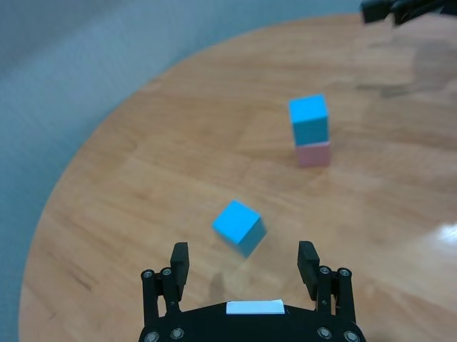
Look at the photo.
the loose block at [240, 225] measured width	4.2 centimetres
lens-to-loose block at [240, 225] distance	22.3 centimetres
